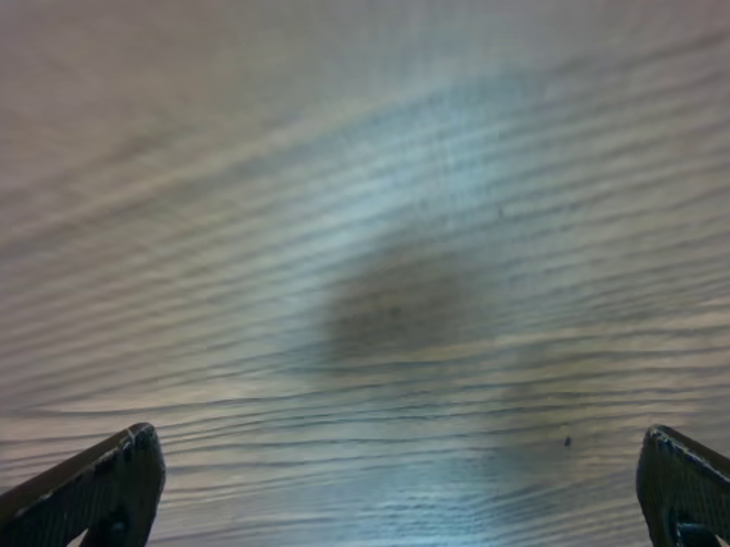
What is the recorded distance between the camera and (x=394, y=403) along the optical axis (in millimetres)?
232

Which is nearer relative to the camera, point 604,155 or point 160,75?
point 604,155

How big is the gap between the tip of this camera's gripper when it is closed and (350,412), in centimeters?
14.4

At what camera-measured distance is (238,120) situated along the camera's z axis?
0.765 ft

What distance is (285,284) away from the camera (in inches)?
9.25

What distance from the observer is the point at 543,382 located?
22.4 centimetres

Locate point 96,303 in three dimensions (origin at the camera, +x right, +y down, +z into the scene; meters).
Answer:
(-0.129, 0.014, 0.246)

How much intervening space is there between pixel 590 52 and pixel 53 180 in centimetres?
25.8

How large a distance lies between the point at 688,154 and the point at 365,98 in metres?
0.148

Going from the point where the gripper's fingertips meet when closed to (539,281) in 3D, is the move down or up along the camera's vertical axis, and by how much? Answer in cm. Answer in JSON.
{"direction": "up", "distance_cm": 3.1}

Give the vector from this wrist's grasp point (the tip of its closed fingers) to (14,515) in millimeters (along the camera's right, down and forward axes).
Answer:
(-49, -4, -31)

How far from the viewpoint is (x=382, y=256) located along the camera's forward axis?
229 mm

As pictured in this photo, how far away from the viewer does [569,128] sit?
216 millimetres

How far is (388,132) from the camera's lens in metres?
0.226

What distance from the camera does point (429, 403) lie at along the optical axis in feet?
0.756

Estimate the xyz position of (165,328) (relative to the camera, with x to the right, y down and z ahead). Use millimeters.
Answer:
(-95, 27, 243)

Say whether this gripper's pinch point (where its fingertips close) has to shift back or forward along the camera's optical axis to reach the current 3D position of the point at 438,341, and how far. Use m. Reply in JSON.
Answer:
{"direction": "forward", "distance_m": 0.134}

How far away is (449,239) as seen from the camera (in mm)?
225

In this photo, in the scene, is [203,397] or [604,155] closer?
[604,155]

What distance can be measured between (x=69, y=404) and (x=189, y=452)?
0.064 metres

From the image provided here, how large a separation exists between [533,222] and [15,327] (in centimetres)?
25.4

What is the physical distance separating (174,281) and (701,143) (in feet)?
0.825

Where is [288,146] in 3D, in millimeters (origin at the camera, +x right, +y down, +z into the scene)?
(-35, -59, 231)

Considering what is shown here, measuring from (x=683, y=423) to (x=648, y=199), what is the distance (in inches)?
4.12
